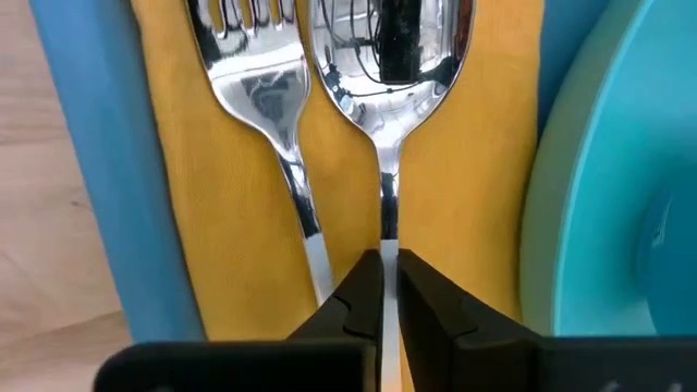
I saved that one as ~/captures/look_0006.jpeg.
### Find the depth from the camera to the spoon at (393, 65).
Approximately 8.8 cm.

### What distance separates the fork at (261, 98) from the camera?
Approximately 8.3 cm.

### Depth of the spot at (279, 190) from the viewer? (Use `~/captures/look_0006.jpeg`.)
Approximately 9.2 cm.

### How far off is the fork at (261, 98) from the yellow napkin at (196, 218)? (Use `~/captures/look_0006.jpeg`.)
Approximately 3.4 cm.

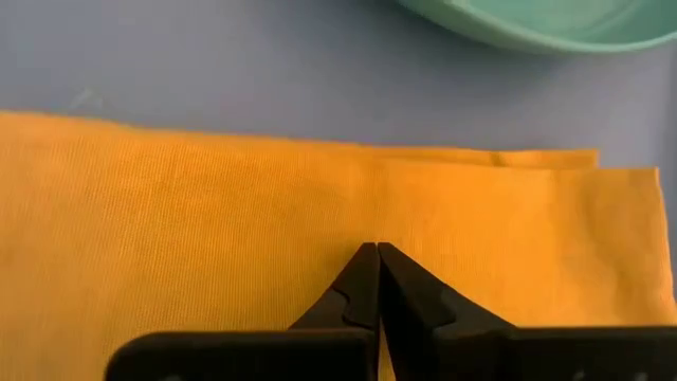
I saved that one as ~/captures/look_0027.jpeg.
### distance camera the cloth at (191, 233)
Approximately 10.1 cm.

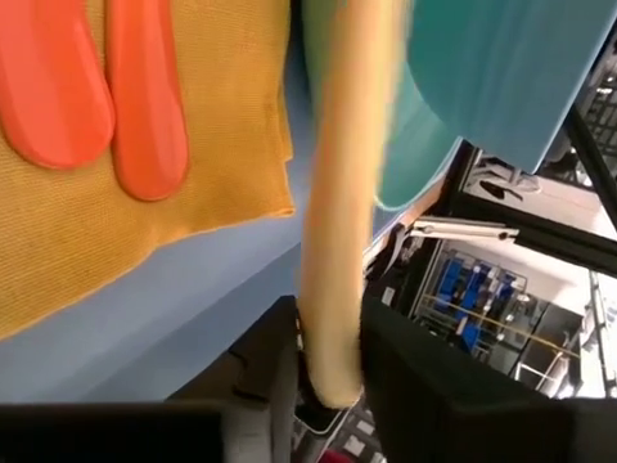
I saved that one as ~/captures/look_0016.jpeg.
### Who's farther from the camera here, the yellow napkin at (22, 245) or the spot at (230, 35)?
The spot at (230, 35).

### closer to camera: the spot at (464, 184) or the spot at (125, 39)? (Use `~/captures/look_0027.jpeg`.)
The spot at (125, 39).

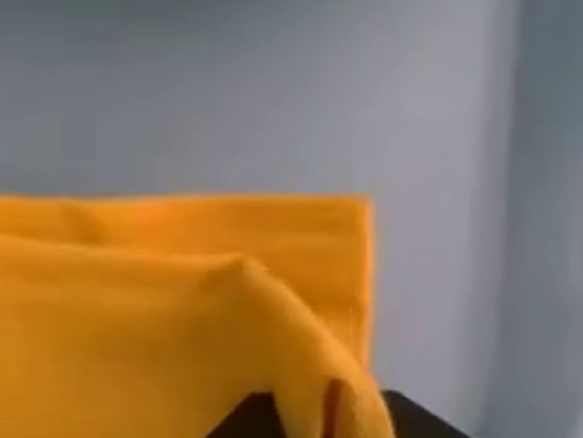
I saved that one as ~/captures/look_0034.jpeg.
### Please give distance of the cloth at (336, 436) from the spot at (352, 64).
Approximately 10.6 cm.

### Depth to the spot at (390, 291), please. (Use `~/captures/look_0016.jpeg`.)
Approximately 63.7 cm.

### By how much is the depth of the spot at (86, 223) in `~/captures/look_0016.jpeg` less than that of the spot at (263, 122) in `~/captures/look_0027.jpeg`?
3.0 cm.

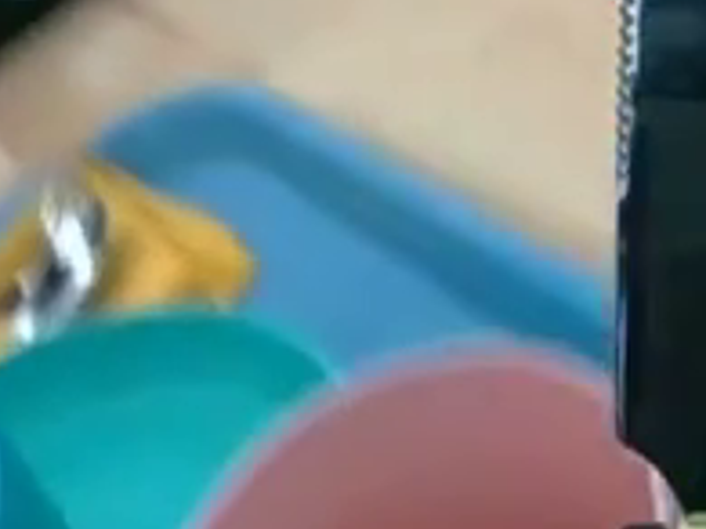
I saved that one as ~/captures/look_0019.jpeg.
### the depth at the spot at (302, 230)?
Approximately 44.2 cm.

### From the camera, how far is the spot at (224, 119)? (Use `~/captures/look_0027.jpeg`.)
Approximately 10.9 cm.

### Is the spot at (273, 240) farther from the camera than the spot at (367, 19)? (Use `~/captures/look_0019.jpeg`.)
No.

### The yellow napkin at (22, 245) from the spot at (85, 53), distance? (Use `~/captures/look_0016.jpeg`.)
Approximately 3.7 cm.

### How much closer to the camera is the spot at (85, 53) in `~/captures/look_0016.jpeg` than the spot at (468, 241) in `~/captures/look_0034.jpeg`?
12.0 cm.

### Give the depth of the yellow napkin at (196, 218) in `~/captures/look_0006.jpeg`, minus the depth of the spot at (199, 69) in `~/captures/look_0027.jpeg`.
-2.1 cm.

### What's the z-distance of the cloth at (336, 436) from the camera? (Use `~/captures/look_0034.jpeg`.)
Approximately 9.0 cm.

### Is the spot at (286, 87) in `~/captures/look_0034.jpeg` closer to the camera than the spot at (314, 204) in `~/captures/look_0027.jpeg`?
No.

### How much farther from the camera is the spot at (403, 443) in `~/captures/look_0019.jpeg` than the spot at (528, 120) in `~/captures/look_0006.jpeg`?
8.2 cm.

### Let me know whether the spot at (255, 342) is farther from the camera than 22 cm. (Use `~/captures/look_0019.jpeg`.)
Yes.

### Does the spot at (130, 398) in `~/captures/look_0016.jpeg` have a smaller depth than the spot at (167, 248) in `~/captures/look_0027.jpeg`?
No.

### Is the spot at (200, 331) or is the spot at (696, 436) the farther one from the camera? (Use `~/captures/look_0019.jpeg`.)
The spot at (200, 331).

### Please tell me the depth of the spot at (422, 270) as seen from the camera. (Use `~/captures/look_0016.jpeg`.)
Approximately 61.7 cm.

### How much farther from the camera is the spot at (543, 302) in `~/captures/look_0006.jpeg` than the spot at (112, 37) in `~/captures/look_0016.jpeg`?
3.6 cm.

